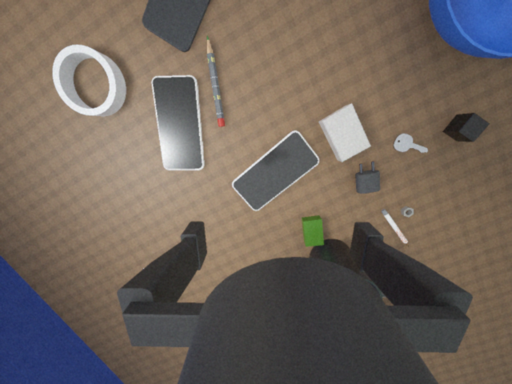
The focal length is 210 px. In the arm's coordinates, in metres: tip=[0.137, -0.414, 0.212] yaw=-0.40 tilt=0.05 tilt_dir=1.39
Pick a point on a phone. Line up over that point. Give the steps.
Phone: at (276, 170)
Going straight down, the gripper lands at: (269, 171)
Offset right in the image ≈ 0.012 m
Offset up in the image ≈ 0.001 m
Image right, in the arm's axes = (cos(yaw), sin(yaw)) = (cos(-0.40), sin(-0.40)) = (0.921, -0.389)
Image up, in the arm's axes = (-sin(yaw), cos(yaw)) = (0.389, 0.921)
Move = offset right × image right + offset up × image up = 0.012 × (0.921, -0.389) + 0.001 × (0.389, 0.921) = (0.011, -0.004) m
Goal = tip + move = (0.137, -0.414) + (0.011, -0.004) = (0.148, -0.418) m
Distance to move = √(0.011² + (-0.004)²) = 0.012 m
Lined up to begin with (within 0.02 m)? 0.012 < 0.02, so yes
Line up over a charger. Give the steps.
Charger: at (367, 180)
Going straight down, the gripper lands at: (269, 171)
Offset right in the image ≈ 0.157 m
Offset up in the image ≈ -0.013 m
Image right, in the arm's axes = (cos(yaw), sin(yaw)) = (cos(-0.40), sin(-0.40)) = (0.921, -0.389)
Image up, in the arm's axes = (-sin(yaw), cos(yaw)) = (0.389, 0.921)
Move = offset right × image right + offset up × image up = 0.157 × (0.921, -0.389) + (-0.013) × (0.389, 0.921) = (0.140, -0.073) m
Goal = tip + move = (0.137, -0.414) + (0.140, -0.073) = (0.277, -0.487) m
Distance to move = √(0.140² + (-0.073)²) = 0.158 m
Lined up to begin with (within 0.02 m)? 0.158 ≥ 0.02, so no
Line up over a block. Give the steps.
Block: at (345, 133)
Going straight down, the gripper lands at: (269, 171)
Offset right in the image ≈ 0.113 m
Offset up in the image ≈ 0.061 m
Image right, in the arm's axes = (cos(yaw), sin(yaw)) = (cos(-0.40), sin(-0.40)) = (0.921, -0.389)
Image up, in the arm's axes = (-sin(yaw), cos(yaw)) = (0.389, 0.921)
Move = offset right × image right + offset up × image up = 0.113 × (0.921, -0.389) + 0.061 × (0.389, 0.921) = (0.128, 0.012) m
Goal = tip + move = (0.137, -0.414) + (0.128, 0.012) = (0.265, -0.402) m
Distance to move = √(0.128² + 0.012²) = 0.129 m
Lined up to begin with (within 0.02 m)? 0.129 ≥ 0.02, so no
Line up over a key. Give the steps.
Key: at (406, 143)
Going straight down, the gripper lands at: (269, 171)
Offset right in the image ≈ 0.221 m
Offset up in the image ≈ 0.045 m
Image right, in the arm's axes = (cos(yaw), sin(yaw)) = (cos(-0.40), sin(-0.40)) = (0.921, -0.389)
Image up, in the arm's axes = (-sin(yaw), cos(yaw)) = (0.389, 0.921)
Move = offset right × image right + offset up × image up = 0.221 × (0.921, -0.389) + 0.045 × (0.389, 0.921) = (0.221, -0.045) m
Goal = tip + move = (0.137, -0.414) + (0.221, -0.045) = (0.358, -0.459) m
Distance to move = √(0.221² + (-0.045)²) = 0.226 m
Lined up to begin with (within 0.02 m)? 0.226 ≥ 0.02, so no
